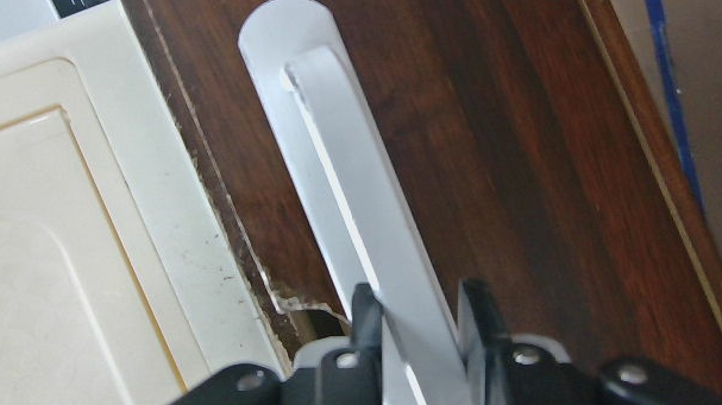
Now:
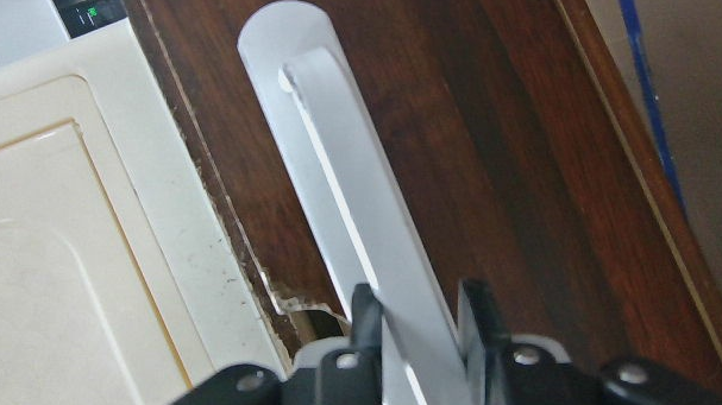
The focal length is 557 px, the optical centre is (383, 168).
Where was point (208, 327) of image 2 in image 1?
[204, 326]
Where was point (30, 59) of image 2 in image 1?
[13, 40]
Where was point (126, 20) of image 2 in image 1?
[117, 0]
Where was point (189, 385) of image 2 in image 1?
[184, 388]
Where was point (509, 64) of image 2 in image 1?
[524, 53]
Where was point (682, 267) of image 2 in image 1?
[698, 268]
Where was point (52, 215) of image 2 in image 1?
[38, 207]
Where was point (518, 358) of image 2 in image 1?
on the gripper
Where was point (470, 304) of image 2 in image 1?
on the gripper
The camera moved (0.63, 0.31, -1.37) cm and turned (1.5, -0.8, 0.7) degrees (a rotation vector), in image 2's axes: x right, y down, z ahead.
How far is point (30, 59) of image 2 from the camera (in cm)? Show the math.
Same point in image 1: (13, 40)
Lens distortion: small
Without the rotation = (13, 40) rotated by (-1.5, 0.8, -0.7) degrees = (25, 61)
Parallax in x = 25 - 30 = -5 px, too small to triangulate
Estimated depth: about 24.9 cm
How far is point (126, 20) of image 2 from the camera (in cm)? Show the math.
Same point in image 1: (117, 0)
Lens distortion: small
Without the rotation = (117, 0) rotated by (-1.5, 0.8, -0.7) degrees = (126, 20)
Parallax in x = 126 - 126 = 0 px, too small to triangulate
Estimated depth: about 25.7 cm
